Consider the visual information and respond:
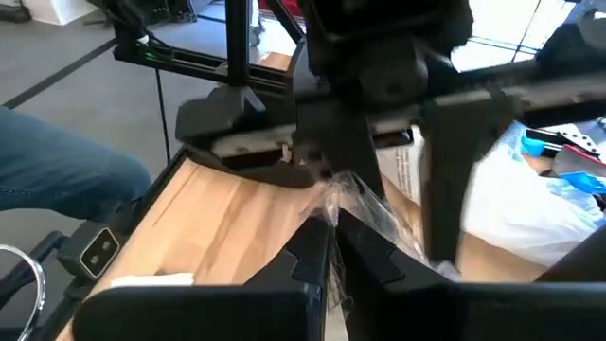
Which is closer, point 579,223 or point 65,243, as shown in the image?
point 65,243

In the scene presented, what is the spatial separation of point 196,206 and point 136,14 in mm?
440

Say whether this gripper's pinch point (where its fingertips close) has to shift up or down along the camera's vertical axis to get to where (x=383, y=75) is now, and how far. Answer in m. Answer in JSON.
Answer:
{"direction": "up", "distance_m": 0.055}

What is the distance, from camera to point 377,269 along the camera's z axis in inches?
2.50

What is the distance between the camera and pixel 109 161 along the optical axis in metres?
0.572

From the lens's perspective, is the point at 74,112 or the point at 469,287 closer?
the point at 469,287

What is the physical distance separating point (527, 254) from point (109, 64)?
7.560 ft

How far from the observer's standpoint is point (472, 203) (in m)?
0.427

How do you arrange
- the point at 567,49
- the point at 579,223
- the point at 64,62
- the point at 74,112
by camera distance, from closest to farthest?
1. the point at 567,49
2. the point at 579,223
3. the point at 74,112
4. the point at 64,62

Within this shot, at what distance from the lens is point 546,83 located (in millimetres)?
118

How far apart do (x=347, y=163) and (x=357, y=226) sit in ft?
0.142

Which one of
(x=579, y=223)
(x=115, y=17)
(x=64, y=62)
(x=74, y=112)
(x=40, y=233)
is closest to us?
(x=579, y=223)

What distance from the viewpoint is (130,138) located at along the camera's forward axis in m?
1.496

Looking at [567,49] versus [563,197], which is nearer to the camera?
[567,49]

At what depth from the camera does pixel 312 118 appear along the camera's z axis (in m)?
0.125

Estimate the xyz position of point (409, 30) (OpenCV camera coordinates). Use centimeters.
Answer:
(4.0, -5.3, 11.5)

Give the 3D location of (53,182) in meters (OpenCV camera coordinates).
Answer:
(-0.427, 0.019, 0.521)

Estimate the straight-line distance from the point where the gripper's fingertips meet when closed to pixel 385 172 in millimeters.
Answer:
413

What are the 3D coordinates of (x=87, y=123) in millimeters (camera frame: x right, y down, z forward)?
(-1085, -241, 1536)

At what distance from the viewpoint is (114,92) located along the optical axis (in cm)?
173.9

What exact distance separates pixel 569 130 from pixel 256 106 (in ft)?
2.589

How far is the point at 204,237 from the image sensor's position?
39.1 cm

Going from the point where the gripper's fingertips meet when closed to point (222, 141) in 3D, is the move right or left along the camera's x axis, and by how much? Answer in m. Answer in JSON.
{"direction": "left", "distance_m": 0.048}

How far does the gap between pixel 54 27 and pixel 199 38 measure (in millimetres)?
1001

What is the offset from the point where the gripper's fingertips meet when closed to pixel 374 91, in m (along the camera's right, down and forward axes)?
(0.018, -0.050, 0.013)

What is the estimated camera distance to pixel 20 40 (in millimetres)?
2013

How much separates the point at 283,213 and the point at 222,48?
2164 millimetres
